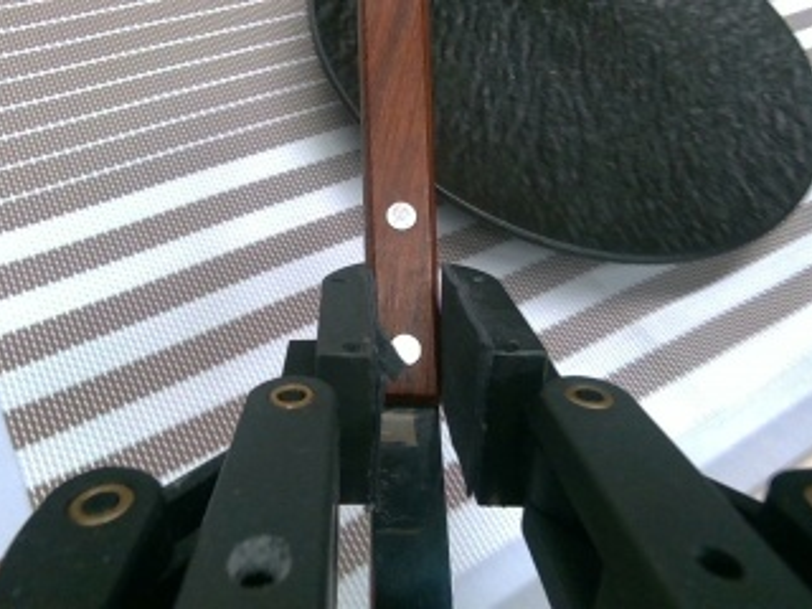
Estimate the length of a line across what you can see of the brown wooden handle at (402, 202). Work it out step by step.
True span ≈ 1.2 cm
Edges: (367, 204), (433, 201)
Span in pixels = √((433 - 367)² + (204 - 201)²) = 66 px
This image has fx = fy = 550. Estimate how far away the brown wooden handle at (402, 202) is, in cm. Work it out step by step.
Distance = focal length · true span / span in pixels = 550 · 1.2 / 66 = 10.0 cm
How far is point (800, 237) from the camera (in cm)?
21.8
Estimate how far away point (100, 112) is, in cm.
19.7
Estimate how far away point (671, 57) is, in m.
0.236
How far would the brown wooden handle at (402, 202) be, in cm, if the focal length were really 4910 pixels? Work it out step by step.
Distance = focal length · true span / span in pixels = 4910 · 1.2 / 66 = 89.3 cm
